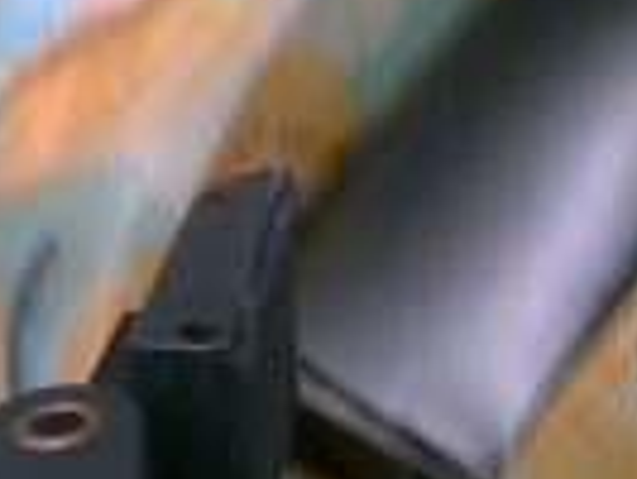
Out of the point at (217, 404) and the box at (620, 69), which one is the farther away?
the box at (620, 69)
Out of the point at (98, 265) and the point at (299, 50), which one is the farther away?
the point at (299, 50)
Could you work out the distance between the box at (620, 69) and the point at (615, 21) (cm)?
approx. 1.0 cm
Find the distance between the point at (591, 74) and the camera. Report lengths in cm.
approx. 16.8 cm
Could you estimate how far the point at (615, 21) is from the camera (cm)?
approx. 17.3 cm
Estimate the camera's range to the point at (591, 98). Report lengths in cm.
approx. 16.6 cm
